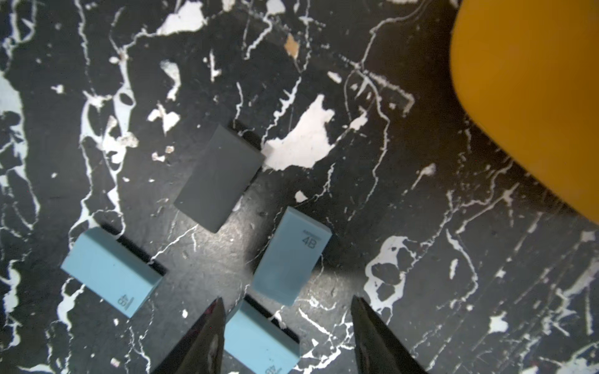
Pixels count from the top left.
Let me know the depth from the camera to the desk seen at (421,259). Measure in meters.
0.113

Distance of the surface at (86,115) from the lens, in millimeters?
105

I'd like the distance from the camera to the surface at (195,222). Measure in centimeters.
11.4

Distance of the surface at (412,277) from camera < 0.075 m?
No

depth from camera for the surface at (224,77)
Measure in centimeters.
10.0

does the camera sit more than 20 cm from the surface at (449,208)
No

